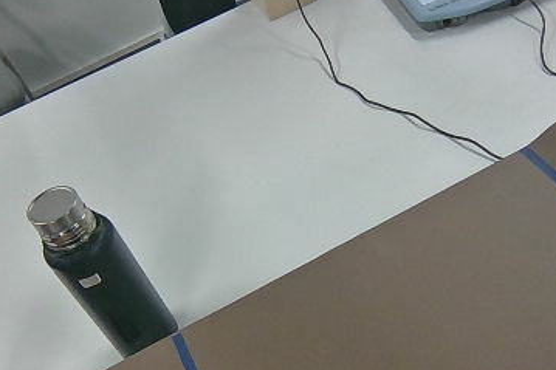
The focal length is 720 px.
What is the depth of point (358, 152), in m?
0.955
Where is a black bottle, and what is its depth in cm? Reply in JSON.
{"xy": [85, 250], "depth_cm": 65.9}
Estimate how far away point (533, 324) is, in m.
0.614
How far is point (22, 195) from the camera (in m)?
1.044
